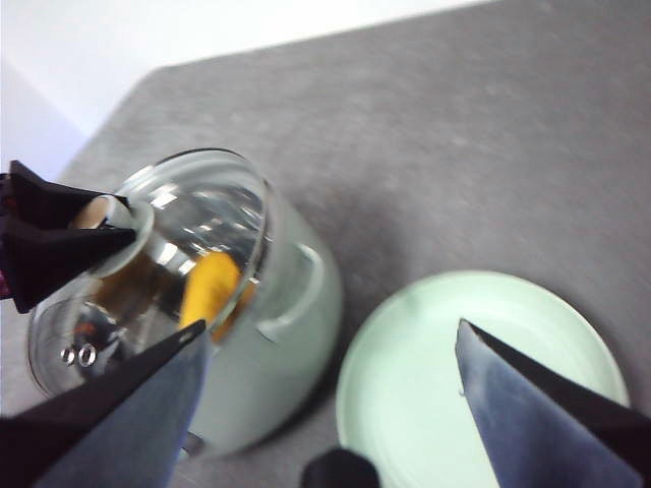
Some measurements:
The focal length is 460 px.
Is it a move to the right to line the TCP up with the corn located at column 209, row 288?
No
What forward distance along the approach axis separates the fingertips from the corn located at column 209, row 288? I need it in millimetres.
273 mm
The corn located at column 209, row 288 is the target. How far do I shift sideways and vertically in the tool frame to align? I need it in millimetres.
117 mm left, then 125 mm down
